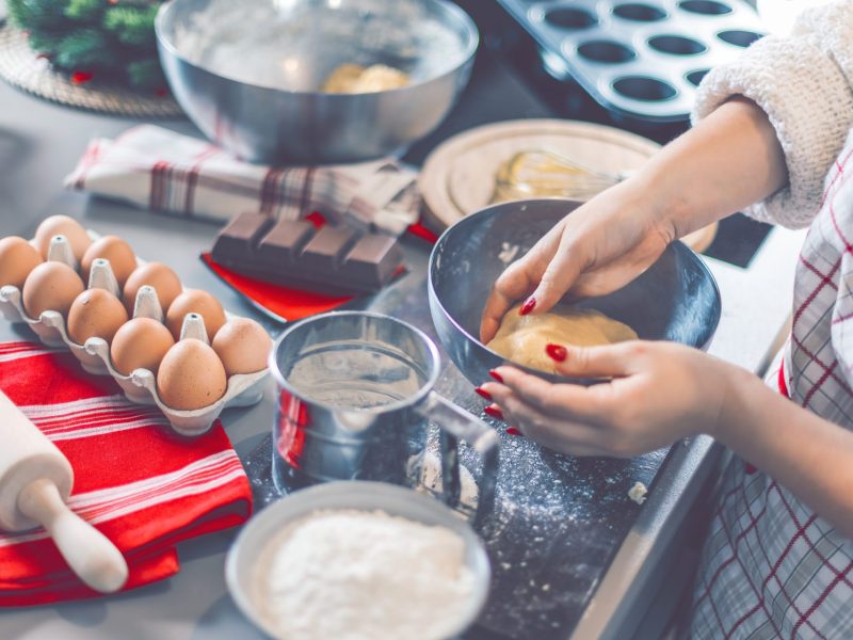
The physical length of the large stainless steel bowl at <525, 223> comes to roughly 205 millimeters.
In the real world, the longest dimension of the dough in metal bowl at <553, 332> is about 96 millimeters.
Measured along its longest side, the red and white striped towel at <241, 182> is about 280 millimeters.
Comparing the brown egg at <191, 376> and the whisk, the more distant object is the whisk.
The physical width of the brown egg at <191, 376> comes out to 45 millimeters.
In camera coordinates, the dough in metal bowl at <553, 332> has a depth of 914 millimeters.
